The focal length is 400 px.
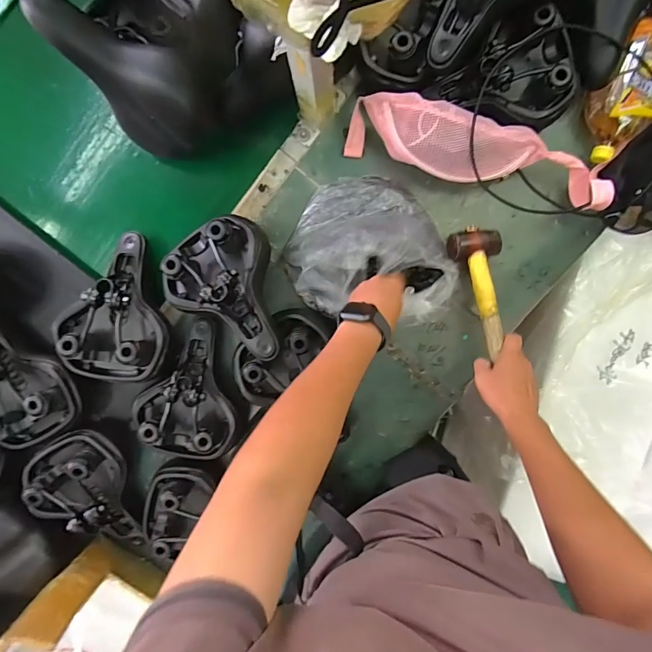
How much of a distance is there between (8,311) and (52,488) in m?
0.314

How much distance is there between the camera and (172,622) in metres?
0.256

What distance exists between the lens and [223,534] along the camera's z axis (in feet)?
1.064

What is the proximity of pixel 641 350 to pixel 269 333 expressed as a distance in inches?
31.95

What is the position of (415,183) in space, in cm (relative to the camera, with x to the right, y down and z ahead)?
(16.3, -25.8, 70.9)

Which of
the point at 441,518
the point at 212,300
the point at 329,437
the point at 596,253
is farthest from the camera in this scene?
the point at 596,253

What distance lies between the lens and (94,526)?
2.210 feet

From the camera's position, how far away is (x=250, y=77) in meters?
0.592

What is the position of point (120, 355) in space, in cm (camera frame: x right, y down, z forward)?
(-31.7, 4.5, 62.6)

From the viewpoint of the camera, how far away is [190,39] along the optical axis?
0.621 metres

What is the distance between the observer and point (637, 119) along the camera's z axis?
2.138ft

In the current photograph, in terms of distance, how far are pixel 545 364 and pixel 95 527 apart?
0.955 m

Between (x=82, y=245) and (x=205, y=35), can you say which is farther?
(x=82, y=245)

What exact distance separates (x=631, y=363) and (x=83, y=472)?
1.098 metres

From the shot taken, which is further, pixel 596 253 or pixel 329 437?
pixel 596 253

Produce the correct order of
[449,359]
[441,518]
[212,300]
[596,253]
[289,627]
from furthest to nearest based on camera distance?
[596,253], [449,359], [212,300], [441,518], [289,627]

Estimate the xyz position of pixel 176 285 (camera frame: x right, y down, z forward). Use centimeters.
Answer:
(-24.6, -6.8, 66.5)

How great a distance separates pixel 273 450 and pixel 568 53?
72.7cm

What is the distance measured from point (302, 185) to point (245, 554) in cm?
58.2

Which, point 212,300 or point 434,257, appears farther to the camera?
point 434,257

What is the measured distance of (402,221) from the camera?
26.04 inches

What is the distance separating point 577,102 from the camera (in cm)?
65.2

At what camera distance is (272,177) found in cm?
69.8
